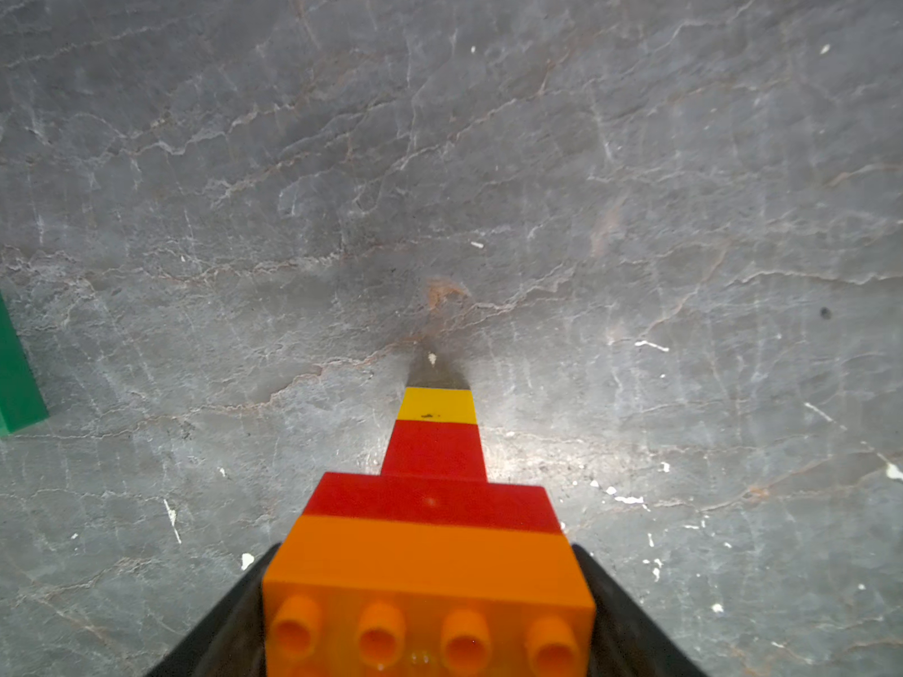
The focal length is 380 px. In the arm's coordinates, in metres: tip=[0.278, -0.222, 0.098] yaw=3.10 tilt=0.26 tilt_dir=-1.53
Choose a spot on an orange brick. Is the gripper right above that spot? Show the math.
Orange brick: pixel (428, 635)
Going straight down, the gripper lands at: (427, 557)
Error right in the image ~ 0.001 m
Error up in the image ~ 0.005 m (as if seen from straight overhead; perspective puts the point's pixel below the landing spot)
Image right, in the arm's axes = (cos(yaw), sin(yaw)) = (cos(3.10), sin(3.10)) = (-0.999, 0.042)
Image up, in the arm's axes = (-sin(yaw), cos(yaw)) = (-0.042, -0.999)
Move = error right * image right + error up * image up = 0.001 * (-0.999, 0.042) + 0.005 * (-0.042, -0.999) = (-0.001, -0.005) m
New position = tip + move = (0.278, -0.222) + (-0.001, -0.005) = (0.277, -0.227) m
Distance to move = sqrt((-0.001)**2 + (-0.005)**2) = 0.005 m
Lined up (within 0.02 m)? 0.005 < 0.02, so yes
